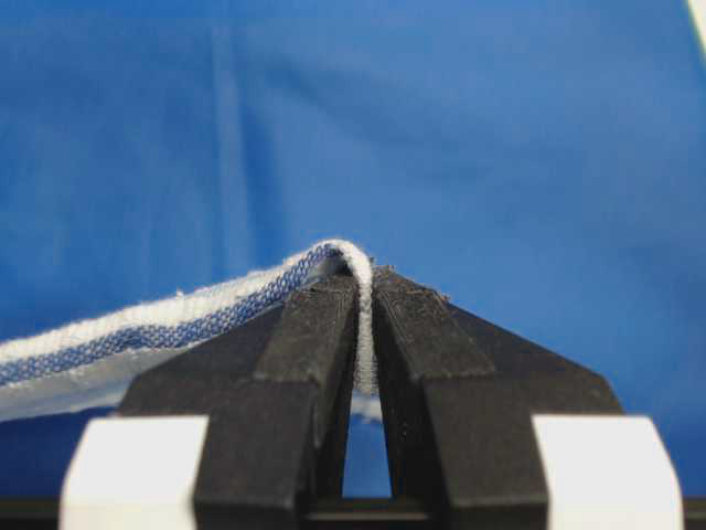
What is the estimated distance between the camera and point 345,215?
1.071ft

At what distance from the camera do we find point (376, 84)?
13.85 inches

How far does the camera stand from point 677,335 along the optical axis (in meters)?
0.32

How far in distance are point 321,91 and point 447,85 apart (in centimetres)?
6.4

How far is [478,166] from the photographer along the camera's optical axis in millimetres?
342

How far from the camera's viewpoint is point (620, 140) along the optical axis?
35.6cm

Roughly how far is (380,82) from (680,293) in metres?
0.18

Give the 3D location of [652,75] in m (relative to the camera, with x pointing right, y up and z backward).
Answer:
(0.166, 0.098, -0.372)

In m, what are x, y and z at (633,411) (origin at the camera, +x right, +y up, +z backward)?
(0.130, -0.067, -0.309)

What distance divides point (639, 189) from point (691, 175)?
0.03 metres

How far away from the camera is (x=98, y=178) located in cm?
32.1

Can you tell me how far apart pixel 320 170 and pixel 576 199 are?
12.5 cm

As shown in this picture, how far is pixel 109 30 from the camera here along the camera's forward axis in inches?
13.68

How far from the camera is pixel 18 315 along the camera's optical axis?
0.30m

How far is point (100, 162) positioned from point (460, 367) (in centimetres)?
27.4

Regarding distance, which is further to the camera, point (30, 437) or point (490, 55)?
point (490, 55)

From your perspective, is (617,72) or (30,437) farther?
(617,72)

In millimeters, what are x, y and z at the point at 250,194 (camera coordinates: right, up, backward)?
(-42, 30, -325)

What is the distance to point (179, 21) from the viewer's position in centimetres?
35.3

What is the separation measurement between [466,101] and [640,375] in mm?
156
